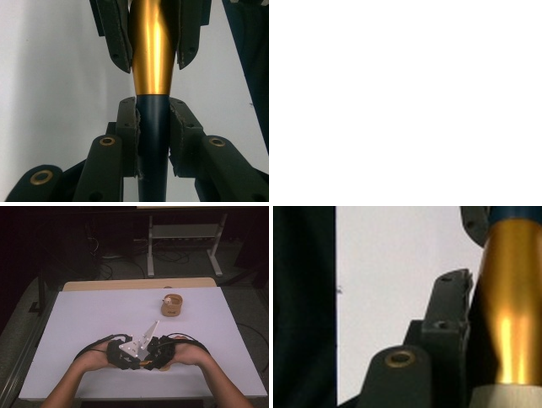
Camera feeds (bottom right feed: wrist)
Which one is less deep in the scene, the spot at pixel 365,279 or the ferrule at 515,315? Return JSON.
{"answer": "ferrule at 515,315"}

Where along the depth axis is the spot at pixel 358,257, counting from the camera in cm? Return JSON.
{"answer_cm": 18.3}

I'd like the distance from the camera to the spot at pixel 526,215. (in cm) Return JSON.
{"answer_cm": 8.6}

how much deeper in the frame is the spot at pixel 371,217 than the spot at pixel 540,337
(in cm) Return JSON.
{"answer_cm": 11.0}

For this image, determine the depth of the spot at pixel 492,229. (in cm) Return JSON.
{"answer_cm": 9.2}

What distance is the spot at pixel 507,373 from the camera at in cm? Return JSON.
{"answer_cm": 7.2}

